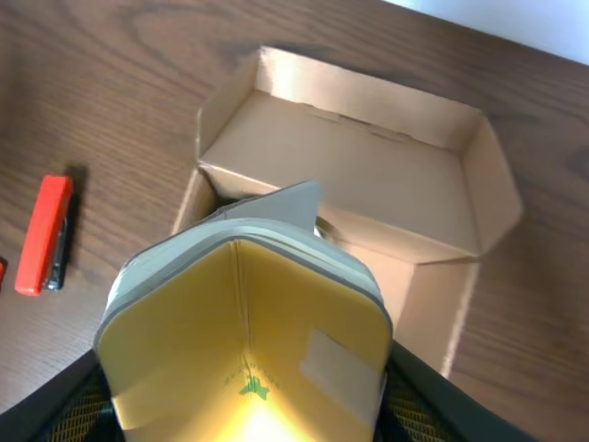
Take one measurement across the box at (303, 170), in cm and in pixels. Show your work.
Actual size ≈ 20.8 cm
Edges: (198, 121), (483, 253)
Size in the image = √((483 − 198)² + (253 − 121)²) = 314 px
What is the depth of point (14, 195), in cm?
37.2
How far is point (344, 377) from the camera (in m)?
0.07
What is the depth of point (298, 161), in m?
0.29
